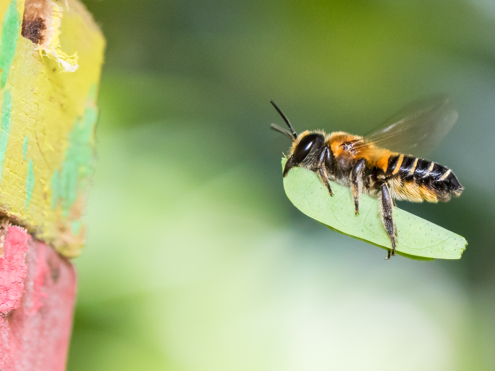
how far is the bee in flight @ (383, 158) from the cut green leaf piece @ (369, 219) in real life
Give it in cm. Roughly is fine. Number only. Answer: 1
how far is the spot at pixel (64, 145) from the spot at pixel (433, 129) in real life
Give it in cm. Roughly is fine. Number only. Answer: 3
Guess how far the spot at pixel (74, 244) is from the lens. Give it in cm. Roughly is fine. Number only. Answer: 4
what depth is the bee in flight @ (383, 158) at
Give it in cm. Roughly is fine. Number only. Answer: 5
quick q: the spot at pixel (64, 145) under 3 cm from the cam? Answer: No.
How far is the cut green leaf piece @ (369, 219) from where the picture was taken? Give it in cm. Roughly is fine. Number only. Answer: 4
